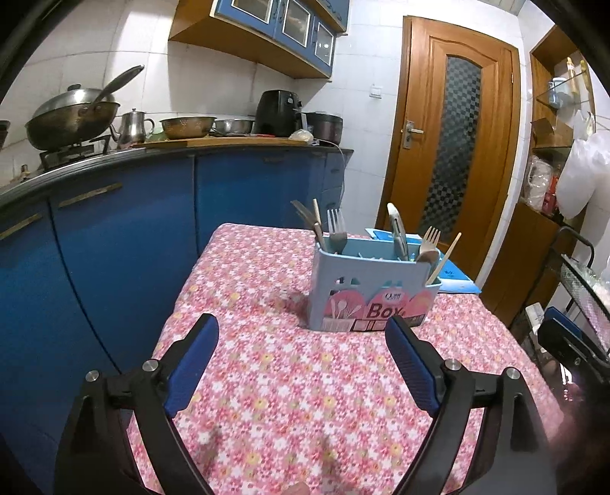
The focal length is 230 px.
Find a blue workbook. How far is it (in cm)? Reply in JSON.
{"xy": [454, 281], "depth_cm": 44.1}
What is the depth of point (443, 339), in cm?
29.3
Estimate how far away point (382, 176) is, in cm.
149.7
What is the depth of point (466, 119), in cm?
102.0
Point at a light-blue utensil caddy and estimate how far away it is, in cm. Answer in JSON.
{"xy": [388, 284], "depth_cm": 27.5}
